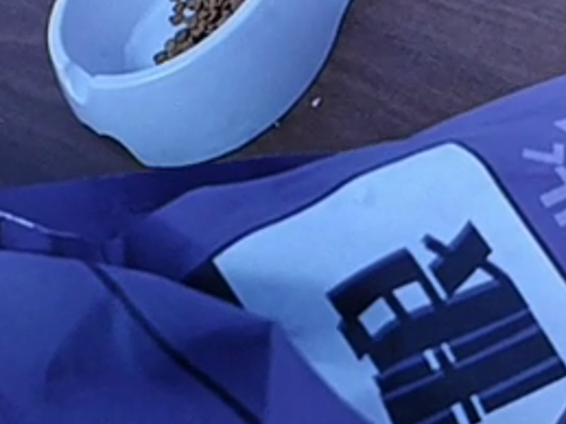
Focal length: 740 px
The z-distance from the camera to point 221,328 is 9 centimetres.
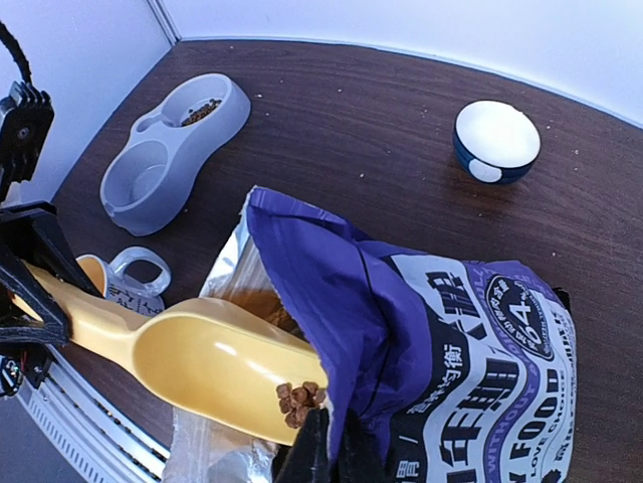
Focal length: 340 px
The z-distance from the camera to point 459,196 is 40 centimetres.
